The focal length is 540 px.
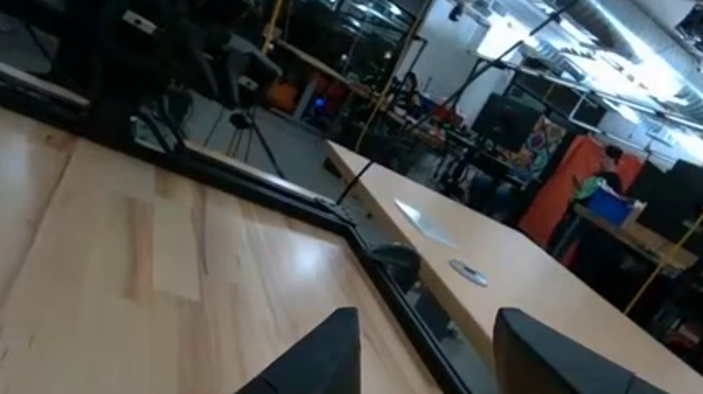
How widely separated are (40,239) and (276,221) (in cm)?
33.9

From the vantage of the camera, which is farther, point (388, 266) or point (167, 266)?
point (388, 266)

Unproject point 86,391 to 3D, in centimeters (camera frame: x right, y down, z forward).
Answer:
(-15.8, 11.6, 31.5)

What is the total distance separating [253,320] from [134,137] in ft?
1.103

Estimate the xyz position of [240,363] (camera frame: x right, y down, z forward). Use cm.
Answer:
(-8.7, 13.0, 41.2)

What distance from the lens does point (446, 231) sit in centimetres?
107.1

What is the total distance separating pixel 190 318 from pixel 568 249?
3.419 metres

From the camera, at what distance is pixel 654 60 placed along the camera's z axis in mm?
5158

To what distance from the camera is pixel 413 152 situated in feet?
15.213

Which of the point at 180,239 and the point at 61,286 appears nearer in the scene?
the point at 61,286

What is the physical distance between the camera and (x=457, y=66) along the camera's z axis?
17.714 feet

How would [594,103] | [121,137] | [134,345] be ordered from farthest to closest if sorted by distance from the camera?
[594,103] > [121,137] > [134,345]

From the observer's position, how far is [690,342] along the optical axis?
2680 mm

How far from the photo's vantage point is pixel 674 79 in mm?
5174

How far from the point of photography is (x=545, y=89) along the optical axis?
542.8 centimetres

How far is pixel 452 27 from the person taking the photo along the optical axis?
538.5 centimetres

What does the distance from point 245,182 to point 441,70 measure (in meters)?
4.885

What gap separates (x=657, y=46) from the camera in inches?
200.88

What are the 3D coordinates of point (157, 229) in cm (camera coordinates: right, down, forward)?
(-19.6, 3.4, 54.9)

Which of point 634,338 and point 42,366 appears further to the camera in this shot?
point 634,338

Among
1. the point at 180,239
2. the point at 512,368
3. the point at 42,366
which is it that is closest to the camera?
the point at 512,368

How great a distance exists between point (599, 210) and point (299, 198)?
2.940m

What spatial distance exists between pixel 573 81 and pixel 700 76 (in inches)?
45.67
